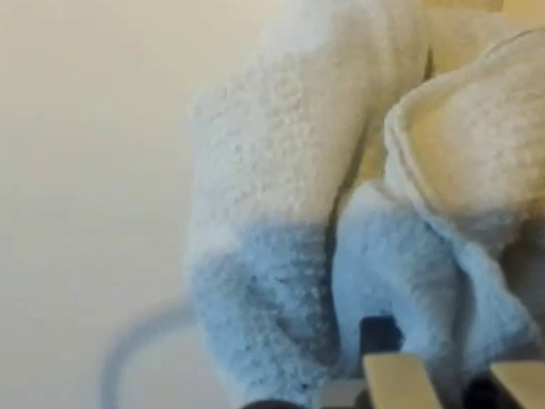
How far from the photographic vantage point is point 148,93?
33.6cm

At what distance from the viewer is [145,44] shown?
331 mm

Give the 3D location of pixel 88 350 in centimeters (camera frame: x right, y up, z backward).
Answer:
(-9.2, -7.3, -37.6)

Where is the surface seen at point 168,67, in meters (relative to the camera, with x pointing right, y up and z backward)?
(-0.044, 0.058, -0.331)

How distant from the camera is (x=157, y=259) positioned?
356 millimetres

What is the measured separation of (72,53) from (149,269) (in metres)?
0.10

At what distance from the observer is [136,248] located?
0.36 metres

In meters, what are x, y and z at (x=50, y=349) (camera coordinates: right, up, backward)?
(-0.112, -0.074, -0.380)

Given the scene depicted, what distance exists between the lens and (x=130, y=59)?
33.3 cm

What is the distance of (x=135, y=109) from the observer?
339 mm

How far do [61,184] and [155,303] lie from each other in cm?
7.1

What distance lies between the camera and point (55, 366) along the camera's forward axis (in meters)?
0.38

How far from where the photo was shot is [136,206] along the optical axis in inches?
13.82

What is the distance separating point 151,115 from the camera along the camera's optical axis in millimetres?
338
